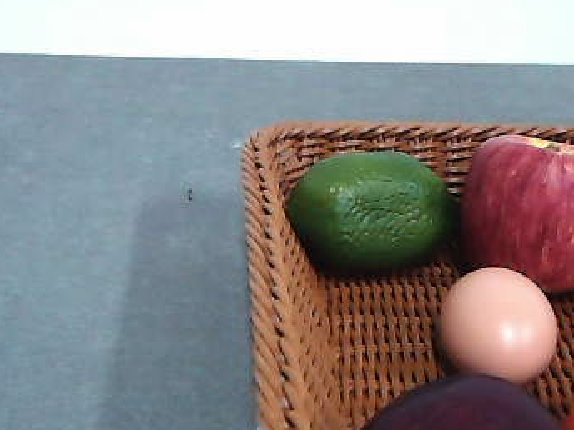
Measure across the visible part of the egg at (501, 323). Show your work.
Physical span ≈ 4.4 cm
Opposite edges: (441, 311), (557, 335)
Span in the image = √((557 - 441)² + (335 - 311)²) = 118 px
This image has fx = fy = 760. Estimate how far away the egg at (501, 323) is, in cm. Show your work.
Distance from the camera = focal length × physical span / span in the image = 760 × 4.4 / 118 = 28.3 cm
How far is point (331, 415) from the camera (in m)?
0.27
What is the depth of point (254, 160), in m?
0.36
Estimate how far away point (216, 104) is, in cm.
60.3
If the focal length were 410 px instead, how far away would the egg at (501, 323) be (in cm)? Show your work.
Distance from the camera = focal length × physical span / span in the image = 410 × 4.4 / 118 = 15.3 cm
